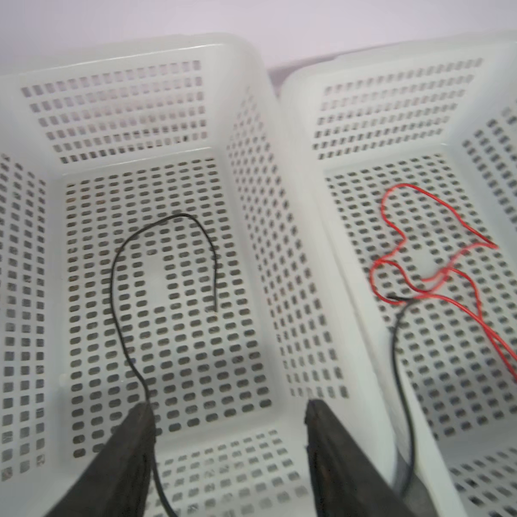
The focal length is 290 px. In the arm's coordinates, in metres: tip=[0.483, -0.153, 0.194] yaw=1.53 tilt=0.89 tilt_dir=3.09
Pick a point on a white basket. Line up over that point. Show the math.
White basket: pixel (476, 119)
Spot straight below the gripper: (219, 405)
Offset right in the picture ≈ 0.279 m
Offset up in the picture ≈ 0.261 m
Picture right, in the arm's axes = (cos(yaw), sin(yaw)) = (cos(1.53), sin(1.53)) = (0.041, 0.999)
Picture up, in the arm's axes = (-sin(yaw), cos(yaw)) = (-0.999, 0.041)
Move = offset right × picture right + offset up × picture up = 0.279 × (0.041, 0.999) + 0.261 × (-0.999, 0.041) = (-0.249, 0.289) m
New position = tip + move = (0.483, -0.153) + (-0.249, 0.289) = (0.234, 0.136) m
Length of the move = √((-0.249)² + 0.289²) = 0.381 m
Lined up already (within 0.02 m)? 0.381 ≥ 0.02, so no
